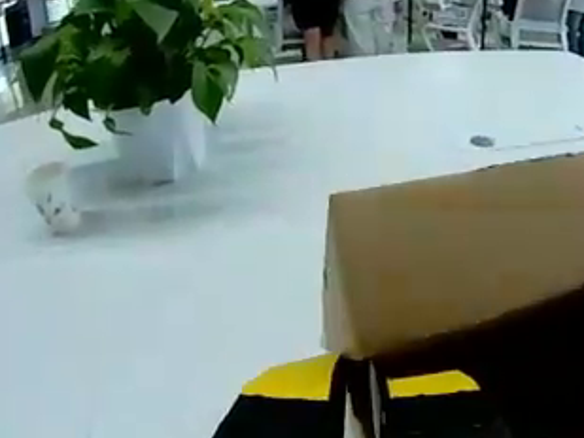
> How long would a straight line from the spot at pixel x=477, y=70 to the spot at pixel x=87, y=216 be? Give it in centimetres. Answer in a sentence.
The actual distance between the spot at pixel x=477, y=70 and the spot at pixel x=87, y=216 is close to 90.0 cm.
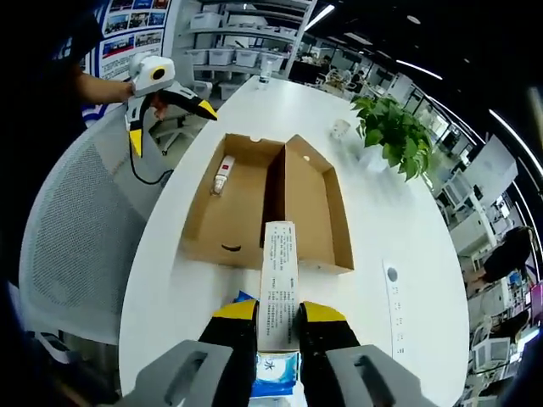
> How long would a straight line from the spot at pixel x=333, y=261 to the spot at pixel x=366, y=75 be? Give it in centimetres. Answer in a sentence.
The actual distance between the spot at pixel x=333, y=261 and the spot at pixel x=366, y=75 is close to 659.5 cm.
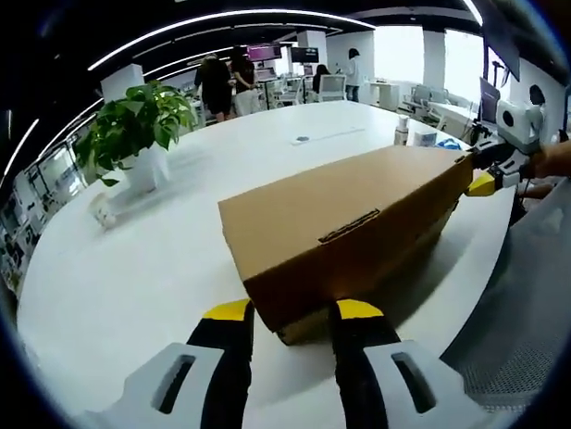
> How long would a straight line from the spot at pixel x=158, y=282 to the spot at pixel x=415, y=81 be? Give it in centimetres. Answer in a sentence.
The actual distance between the spot at pixel x=158, y=282 and the spot at pixel x=415, y=81 is close to 576.1 cm.
